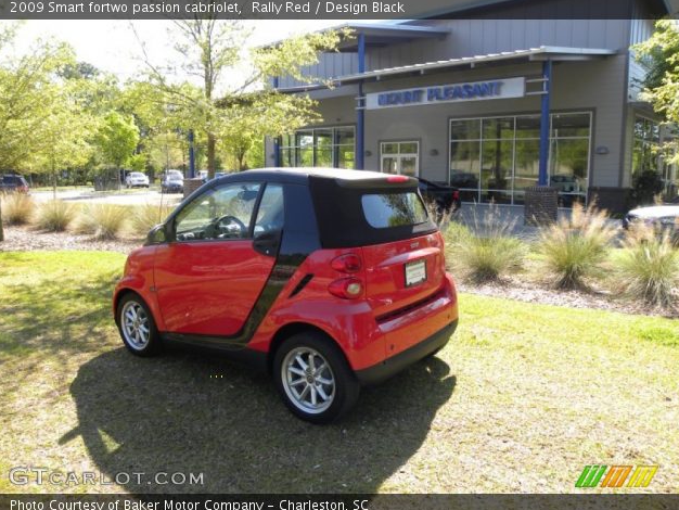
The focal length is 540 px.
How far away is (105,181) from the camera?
46.9 metres

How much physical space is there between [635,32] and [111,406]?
20.2 metres

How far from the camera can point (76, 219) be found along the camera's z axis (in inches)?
563

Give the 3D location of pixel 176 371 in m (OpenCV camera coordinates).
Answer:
(-1.46, 1.04, 4.85)

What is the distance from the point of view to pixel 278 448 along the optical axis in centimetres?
355

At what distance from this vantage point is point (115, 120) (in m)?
43.7

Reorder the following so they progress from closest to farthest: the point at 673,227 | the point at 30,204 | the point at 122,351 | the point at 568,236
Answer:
the point at 122,351
the point at 568,236
the point at 673,227
the point at 30,204

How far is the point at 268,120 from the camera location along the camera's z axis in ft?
33.7

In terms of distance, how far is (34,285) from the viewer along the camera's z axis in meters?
8.35

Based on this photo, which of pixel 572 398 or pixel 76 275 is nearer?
pixel 572 398

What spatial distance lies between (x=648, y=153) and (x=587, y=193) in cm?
455

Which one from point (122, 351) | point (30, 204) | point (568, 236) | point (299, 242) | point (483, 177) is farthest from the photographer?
point (483, 177)

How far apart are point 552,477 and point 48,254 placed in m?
10.9

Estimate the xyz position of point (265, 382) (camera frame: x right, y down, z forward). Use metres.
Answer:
(-0.63, 1.07, 4.57)

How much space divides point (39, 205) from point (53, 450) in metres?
14.0

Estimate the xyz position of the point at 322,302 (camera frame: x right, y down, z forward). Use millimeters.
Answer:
(-113, 317, 3644)

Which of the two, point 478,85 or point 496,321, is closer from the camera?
point 496,321

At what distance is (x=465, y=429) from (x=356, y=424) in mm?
765

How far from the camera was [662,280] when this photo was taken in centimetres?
693

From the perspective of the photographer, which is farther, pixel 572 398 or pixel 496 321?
pixel 496 321

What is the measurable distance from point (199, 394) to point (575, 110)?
60.3 ft

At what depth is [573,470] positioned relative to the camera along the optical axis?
3.27 m

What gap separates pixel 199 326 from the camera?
4.52 metres
